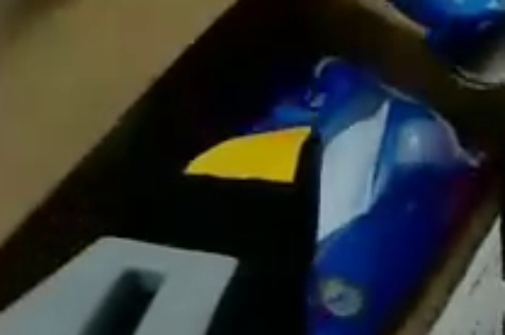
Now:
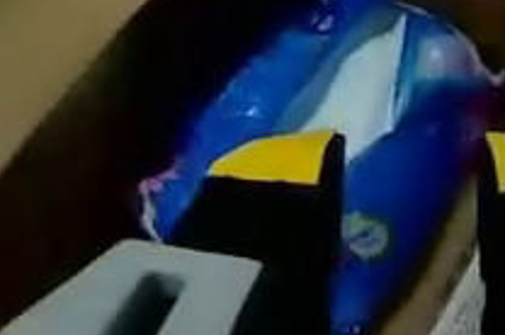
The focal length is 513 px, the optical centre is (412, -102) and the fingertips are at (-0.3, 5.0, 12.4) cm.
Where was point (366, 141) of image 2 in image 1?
[345, 219]
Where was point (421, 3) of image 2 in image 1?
[405, 89]
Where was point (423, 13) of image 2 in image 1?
[407, 98]
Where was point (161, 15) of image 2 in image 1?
[164, 96]
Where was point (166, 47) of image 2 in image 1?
[169, 122]
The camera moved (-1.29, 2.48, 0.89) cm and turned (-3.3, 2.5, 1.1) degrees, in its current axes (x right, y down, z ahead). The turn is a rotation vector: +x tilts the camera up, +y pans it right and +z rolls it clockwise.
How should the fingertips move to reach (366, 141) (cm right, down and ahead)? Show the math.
Match in image 1: (345, 219)
Lens distortion: too large to triangulate
Estimated depth ≈ 14.2 cm
Right of the camera ≈ -1.4 cm
Down from the camera ≈ 7.3 cm
Offset = (right, down, depth) - fingertips = (-1.4, 7.3, 14.2) - (-0.3, 5.0, 12.4) = (-1.1, 2.3, 1.8) cm
Between the fingers? no
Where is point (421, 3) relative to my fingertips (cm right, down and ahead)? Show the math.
Match in image 1: (405, 89)
Lens distortion: too large to triangulate
Estimated depth ≈ 18.4 cm
Right of the camera = (x - centre x) × depth / focal length = (421 - 412) × 18.4 / 513 = 0.3 cm
Down from the camera = (y - centre y) × depth / focal length = (3 - (-102)) × 18.4 / 513 = 3.8 cm
Offset = (right, down, depth) - fingertips = (0.3, 3.8, 18.4) - (-0.3, 5.0, 12.4) = (0.6, -1.2, 6.0) cm
Between the fingers? no
